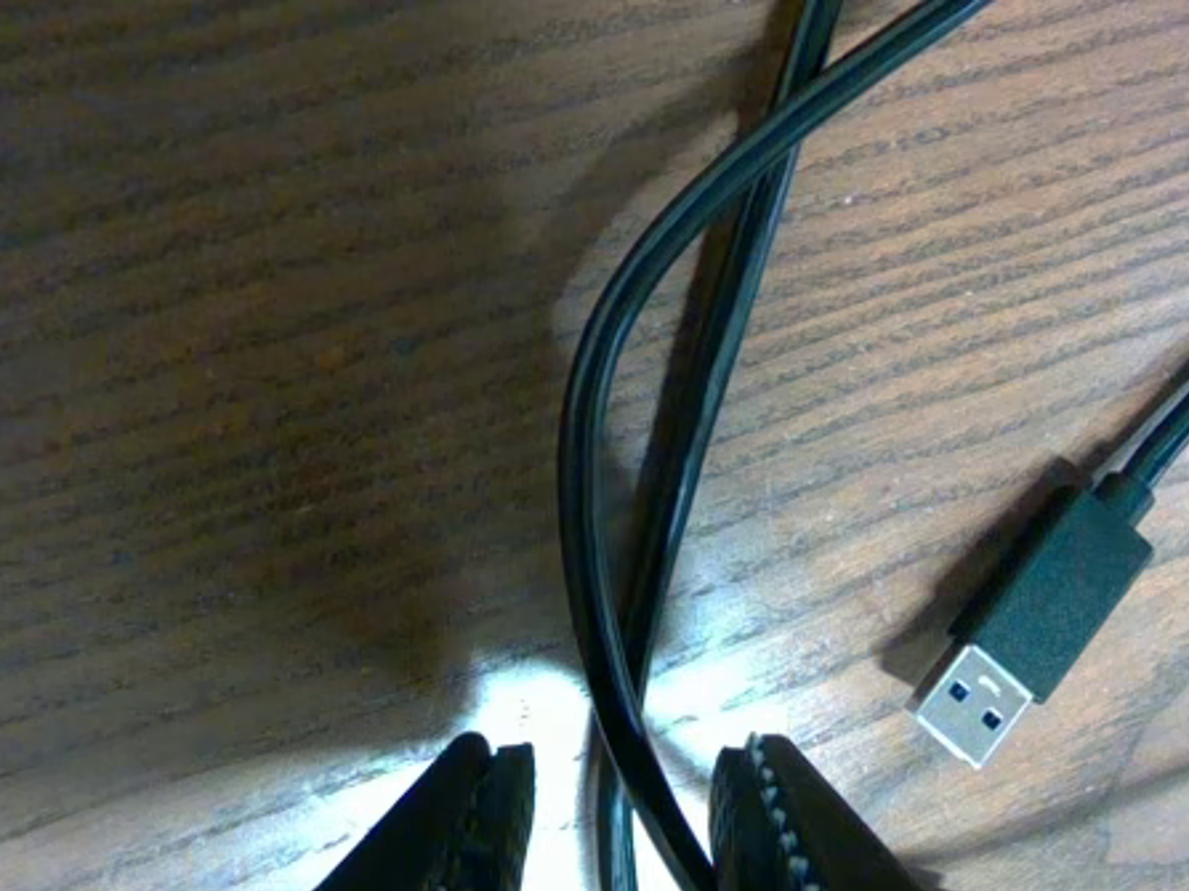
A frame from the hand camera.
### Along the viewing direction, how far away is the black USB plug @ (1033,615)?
The black USB plug @ (1033,615) sits about 12.2 cm away.

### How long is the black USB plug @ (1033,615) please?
My estimate is 4.7 cm.

